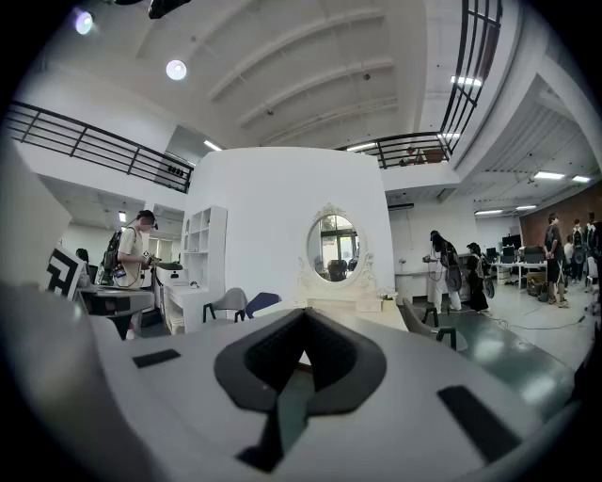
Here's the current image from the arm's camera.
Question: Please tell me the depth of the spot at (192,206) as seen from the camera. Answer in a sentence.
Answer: It's 2.63 m away.

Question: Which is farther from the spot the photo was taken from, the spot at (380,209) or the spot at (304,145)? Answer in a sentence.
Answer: The more distant is the spot at (304,145).

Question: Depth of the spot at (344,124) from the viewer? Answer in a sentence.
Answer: It's about 4.35 m away.

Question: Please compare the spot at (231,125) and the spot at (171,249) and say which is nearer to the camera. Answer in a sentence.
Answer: The spot at (171,249) is closest.

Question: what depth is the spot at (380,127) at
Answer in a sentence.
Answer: The camera is 3.99 m from the spot at (380,127).

